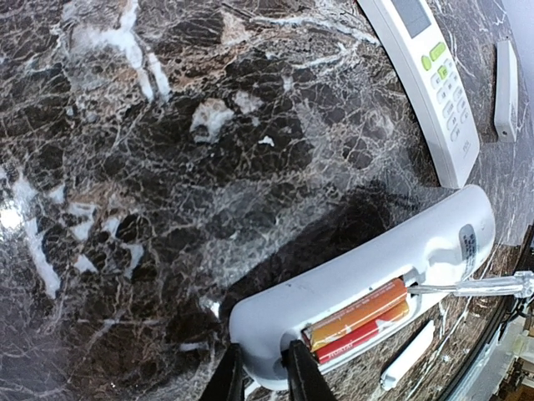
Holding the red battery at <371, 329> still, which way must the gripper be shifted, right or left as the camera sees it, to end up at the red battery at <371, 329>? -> right
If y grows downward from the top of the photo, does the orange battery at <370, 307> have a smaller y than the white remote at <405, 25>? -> no
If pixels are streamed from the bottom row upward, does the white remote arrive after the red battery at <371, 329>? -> yes
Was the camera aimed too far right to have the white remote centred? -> no
